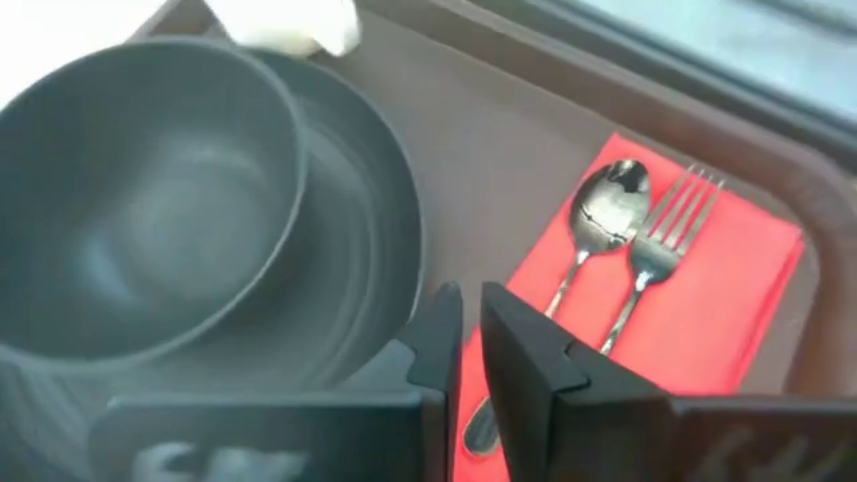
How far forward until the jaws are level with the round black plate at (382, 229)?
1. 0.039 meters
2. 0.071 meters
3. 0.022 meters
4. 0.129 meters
4
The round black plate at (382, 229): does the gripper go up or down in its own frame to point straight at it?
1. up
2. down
2
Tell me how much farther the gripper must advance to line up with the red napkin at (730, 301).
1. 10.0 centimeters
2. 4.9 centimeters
1
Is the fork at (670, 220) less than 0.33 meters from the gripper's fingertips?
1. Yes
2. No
1
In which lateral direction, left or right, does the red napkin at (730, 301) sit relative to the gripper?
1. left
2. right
2
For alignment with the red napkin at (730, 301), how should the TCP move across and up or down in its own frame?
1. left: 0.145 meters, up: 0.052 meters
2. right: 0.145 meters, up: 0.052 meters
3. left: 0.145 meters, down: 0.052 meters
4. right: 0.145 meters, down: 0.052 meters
4
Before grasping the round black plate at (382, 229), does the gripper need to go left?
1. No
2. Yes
2
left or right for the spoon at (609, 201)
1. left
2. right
2
